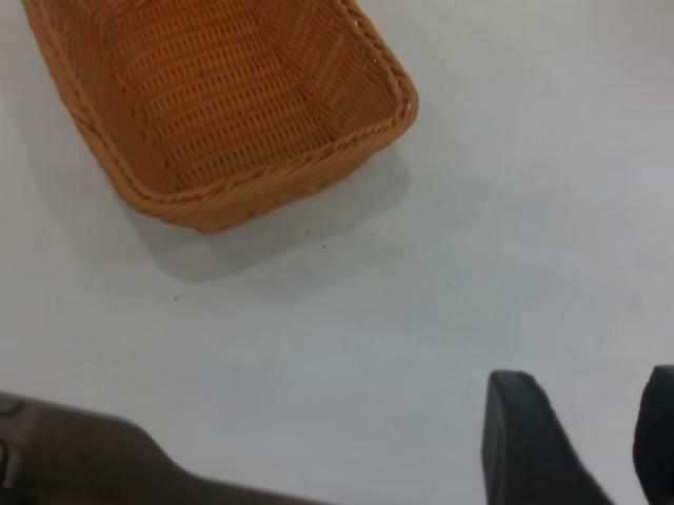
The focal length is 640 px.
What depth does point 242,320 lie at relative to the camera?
0.435m

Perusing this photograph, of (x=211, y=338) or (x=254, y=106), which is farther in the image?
(x=254, y=106)

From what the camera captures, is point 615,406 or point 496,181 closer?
point 615,406

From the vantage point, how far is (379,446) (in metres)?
0.403

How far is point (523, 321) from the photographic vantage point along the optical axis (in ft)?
1.455

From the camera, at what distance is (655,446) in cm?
12.1

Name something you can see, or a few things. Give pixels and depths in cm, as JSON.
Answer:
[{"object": "yellow basket", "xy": [222, 105], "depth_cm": 50.0}]

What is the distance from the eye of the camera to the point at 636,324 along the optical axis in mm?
446

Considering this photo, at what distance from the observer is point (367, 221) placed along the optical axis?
0.472m

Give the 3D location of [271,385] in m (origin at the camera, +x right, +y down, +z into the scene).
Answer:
(-0.040, 0.083, 0.416)

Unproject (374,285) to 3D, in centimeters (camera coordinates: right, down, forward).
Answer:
(3.0, 2.0, 45.0)

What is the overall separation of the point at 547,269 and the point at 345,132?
0.179 m

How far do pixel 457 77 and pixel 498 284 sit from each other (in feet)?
0.617

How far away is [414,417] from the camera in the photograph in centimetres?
41.2

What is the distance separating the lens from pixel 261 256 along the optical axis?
0.456 metres

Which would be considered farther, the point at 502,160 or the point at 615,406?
the point at 502,160

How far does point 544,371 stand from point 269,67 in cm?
31.5

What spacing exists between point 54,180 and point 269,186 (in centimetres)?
19.3
